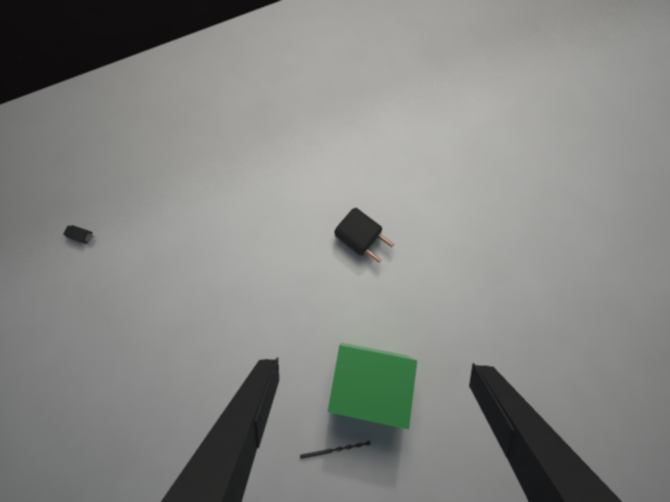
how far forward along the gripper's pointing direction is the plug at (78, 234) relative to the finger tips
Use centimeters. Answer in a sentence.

In the pointing direction, the distance still to close between the jaws and the plug at (78, 234) is 21.0 centimeters.

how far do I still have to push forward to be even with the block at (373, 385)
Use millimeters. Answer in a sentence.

Moving straight along its axis, the tool tip reaches the level of the block at (373, 385) after 107 millimeters.

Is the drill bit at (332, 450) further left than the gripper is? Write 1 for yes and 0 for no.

1

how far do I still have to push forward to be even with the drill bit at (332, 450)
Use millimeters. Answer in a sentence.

The remaining forward travel before the fingers are even with the drill bit at (332, 450) is 117 millimeters.

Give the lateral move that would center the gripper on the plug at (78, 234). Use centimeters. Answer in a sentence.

To line the gripper up with the plug at (78, 234), it needs to move 27.8 centimeters to the left.

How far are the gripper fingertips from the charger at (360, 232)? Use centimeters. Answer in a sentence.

The distance separating the charger at (360, 232) from the fingertips is 19.4 centimeters.

